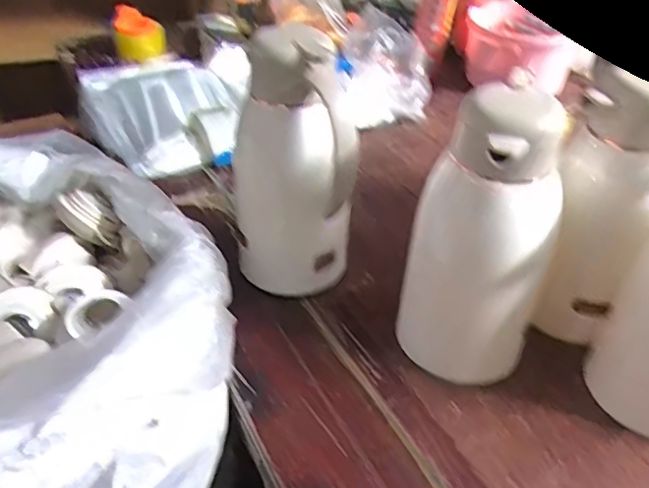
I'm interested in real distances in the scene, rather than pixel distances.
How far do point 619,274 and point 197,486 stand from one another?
45.9 centimetres

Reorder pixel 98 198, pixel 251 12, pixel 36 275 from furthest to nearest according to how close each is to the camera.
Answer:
pixel 251 12 → pixel 98 198 → pixel 36 275

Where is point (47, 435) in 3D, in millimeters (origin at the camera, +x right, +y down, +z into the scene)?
(-196, 135, 420)

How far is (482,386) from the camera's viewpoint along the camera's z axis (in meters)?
0.61

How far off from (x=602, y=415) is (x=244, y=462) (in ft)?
1.22

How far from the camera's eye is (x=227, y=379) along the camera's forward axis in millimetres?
577

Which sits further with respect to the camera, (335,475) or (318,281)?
(318,281)

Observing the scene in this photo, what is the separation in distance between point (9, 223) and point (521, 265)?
529 mm

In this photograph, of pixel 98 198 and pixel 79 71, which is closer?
pixel 98 198

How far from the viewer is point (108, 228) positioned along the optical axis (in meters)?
0.65

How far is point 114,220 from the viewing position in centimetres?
65.9

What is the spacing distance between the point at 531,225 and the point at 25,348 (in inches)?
17.89

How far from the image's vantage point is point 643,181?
1.843ft

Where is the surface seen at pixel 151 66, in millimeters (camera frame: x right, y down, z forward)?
(-316, -325, 1089)

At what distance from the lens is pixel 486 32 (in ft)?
3.92

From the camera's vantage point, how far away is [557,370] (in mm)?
641

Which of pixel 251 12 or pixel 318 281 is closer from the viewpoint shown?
pixel 318 281

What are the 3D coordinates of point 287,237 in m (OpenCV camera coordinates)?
(-0.041, -0.007, 0.658)

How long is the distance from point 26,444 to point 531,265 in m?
0.43

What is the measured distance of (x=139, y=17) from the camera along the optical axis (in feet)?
3.99

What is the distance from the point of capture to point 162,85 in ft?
3.53

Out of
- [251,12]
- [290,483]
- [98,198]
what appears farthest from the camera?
[251,12]

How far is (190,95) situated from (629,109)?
72.4cm
